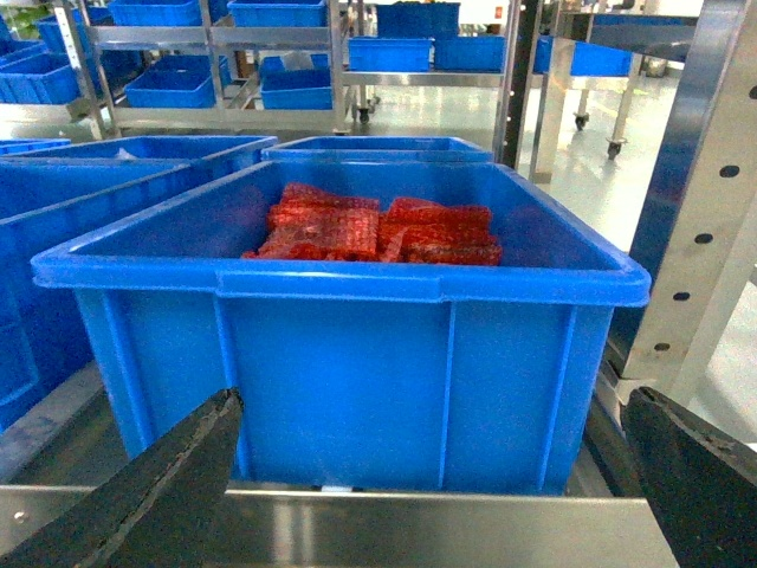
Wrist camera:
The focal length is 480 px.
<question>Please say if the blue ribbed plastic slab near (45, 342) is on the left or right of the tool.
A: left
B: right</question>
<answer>A: left</answer>
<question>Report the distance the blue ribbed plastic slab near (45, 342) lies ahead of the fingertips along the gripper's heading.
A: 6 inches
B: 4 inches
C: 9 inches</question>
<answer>C: 9 inches</answer>
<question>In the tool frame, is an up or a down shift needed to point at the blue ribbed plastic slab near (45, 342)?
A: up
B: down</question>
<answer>B: down</answer>
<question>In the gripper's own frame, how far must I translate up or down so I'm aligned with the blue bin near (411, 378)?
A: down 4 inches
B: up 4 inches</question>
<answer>A: down 4 inches</answer>
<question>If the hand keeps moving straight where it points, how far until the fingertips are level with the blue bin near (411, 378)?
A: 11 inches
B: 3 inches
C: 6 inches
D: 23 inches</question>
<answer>C: 6 inches</answer>
